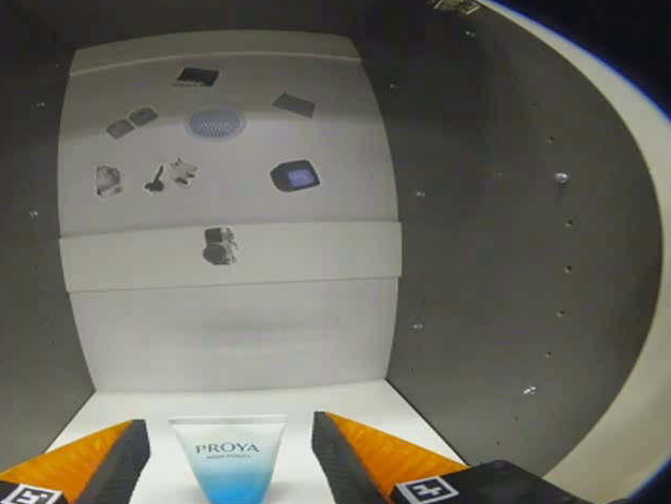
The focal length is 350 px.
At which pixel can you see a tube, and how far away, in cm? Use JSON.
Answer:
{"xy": [230, 465], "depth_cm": 14.0}

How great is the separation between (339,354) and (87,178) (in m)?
0.352

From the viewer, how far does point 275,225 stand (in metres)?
0.347

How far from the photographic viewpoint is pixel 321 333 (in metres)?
0.373

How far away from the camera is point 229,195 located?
33.4cm

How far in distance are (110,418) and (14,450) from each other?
0.123m

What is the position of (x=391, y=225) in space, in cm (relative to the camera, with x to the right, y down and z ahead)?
(6.1, -3.3, 37.5)

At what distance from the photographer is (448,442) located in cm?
26.4

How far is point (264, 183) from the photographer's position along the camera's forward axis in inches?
13.46

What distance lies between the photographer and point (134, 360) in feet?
1.050

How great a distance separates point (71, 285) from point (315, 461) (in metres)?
0.318

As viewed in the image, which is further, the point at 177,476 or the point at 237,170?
the point at 237,170

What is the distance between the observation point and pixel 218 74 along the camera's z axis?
1.053 feet

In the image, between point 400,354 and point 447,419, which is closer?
point 447,419

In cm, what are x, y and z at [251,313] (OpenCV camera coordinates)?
(-8.5, 7.2, 35.0)

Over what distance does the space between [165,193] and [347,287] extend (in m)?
0.216

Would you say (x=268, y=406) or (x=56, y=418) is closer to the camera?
(x=56, y=418)

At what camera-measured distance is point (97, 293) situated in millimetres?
302
